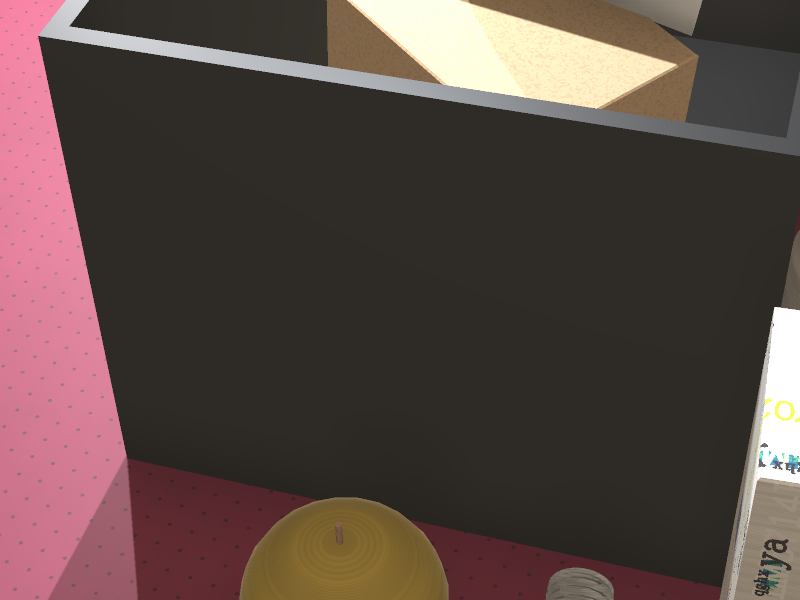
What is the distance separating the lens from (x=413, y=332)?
0.60 m

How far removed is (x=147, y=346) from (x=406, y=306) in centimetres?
12.0

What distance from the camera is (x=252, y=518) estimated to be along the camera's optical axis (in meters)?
0.69

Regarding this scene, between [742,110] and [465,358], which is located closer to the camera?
[465,358]

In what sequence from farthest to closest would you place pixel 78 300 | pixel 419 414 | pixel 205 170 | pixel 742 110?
1. pixel 742 110
2. pixel 78 300
3. pixel 419 414
4. pixel 205 170

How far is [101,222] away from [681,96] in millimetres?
237

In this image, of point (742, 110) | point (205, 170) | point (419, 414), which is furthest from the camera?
point (742, 110)

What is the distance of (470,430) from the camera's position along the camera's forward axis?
0.63 meters

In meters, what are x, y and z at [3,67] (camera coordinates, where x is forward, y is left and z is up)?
(0.924, 0.224, 0.131)

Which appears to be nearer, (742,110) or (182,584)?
(182,584)

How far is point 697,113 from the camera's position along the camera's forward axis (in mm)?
873

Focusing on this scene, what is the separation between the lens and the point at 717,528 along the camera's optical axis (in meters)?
0.63

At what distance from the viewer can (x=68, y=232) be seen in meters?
0.82

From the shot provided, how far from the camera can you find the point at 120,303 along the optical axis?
0.64 m

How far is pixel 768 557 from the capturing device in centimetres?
47.2

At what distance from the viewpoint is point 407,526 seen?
1.973 feet

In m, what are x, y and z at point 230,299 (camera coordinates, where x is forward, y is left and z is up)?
(0.621, 0.064, 0.000)

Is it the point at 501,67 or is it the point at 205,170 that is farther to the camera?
the point at 501,67

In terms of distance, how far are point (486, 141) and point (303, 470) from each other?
20.3cm

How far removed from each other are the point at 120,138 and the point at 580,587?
0.24 meters

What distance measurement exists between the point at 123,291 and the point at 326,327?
83mm

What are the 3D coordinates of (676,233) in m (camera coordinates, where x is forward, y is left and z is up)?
(0.537, -0.091, 0.022)
